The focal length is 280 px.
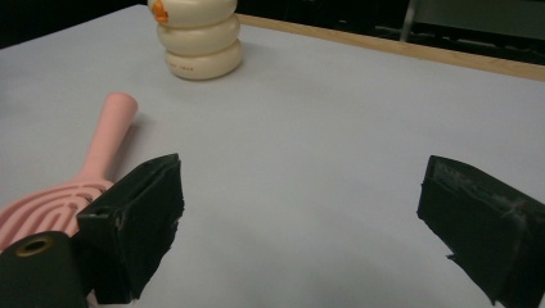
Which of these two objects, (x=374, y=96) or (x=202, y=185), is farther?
(x=374, y=96)

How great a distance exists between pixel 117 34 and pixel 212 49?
27.7 centimetres

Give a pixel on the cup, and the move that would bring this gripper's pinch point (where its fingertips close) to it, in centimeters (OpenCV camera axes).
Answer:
(196,39), offset (-9.5, -13.6, 20.3)

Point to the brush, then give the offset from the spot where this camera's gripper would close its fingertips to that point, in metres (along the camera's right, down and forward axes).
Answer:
[90, 173], offset (-0.147, 0.009, 0.100)

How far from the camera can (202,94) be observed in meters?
0.332

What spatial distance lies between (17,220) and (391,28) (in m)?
1.918

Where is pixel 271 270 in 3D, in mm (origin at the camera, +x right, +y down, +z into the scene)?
(0, 74, 176)

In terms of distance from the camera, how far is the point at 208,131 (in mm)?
280

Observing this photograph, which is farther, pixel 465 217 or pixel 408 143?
pixel 408 143

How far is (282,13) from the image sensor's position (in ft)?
5.026

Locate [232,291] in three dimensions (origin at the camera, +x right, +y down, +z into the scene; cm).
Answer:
(-2.4, 8.3, 16.7)

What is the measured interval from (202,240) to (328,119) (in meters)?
0.169

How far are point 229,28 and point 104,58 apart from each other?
0.732 ft

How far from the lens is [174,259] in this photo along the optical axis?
183 mm

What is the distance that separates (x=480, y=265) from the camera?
2.70 inches

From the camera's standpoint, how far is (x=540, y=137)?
251mm

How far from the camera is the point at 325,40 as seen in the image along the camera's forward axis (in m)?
0.434

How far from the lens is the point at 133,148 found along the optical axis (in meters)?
0.267

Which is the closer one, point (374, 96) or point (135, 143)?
point (135, 143)
